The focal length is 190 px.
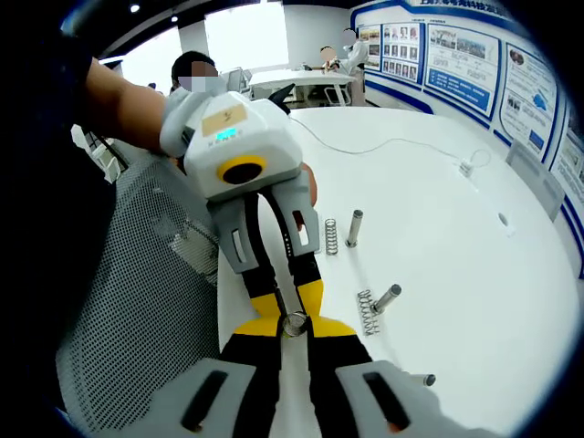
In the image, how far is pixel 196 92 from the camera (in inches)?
3.36

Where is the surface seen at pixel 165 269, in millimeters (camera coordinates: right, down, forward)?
(-160, 55, 194)

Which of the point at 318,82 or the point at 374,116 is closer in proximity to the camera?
the point at 374,116

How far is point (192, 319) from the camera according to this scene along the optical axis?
19.4 cm

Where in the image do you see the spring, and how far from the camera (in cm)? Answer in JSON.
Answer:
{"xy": [294, 323], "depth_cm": 11.7}

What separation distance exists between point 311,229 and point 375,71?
13.978 ft

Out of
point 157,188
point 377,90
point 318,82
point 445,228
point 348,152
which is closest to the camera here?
point 157,188

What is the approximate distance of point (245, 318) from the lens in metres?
0.20

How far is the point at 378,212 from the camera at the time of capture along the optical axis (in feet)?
0.94

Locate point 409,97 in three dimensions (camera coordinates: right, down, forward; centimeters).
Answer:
(181.2, -204.6, 216.3)

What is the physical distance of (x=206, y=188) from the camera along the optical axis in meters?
0.11

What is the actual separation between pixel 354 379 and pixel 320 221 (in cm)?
24.5

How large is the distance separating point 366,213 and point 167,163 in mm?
314

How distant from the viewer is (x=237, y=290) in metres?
0.22

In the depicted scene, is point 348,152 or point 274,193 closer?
point 274,193

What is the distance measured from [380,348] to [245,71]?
383.5 centimetres

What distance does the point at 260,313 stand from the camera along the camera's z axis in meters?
0.14

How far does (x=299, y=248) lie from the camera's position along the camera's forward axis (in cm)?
14.3
